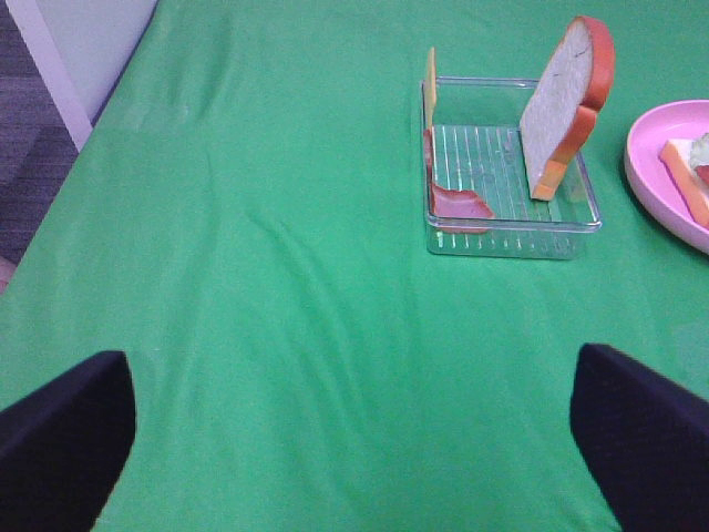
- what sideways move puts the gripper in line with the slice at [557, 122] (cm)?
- 17.7 cm right
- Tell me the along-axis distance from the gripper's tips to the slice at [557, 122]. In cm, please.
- approx. 36.1 cm
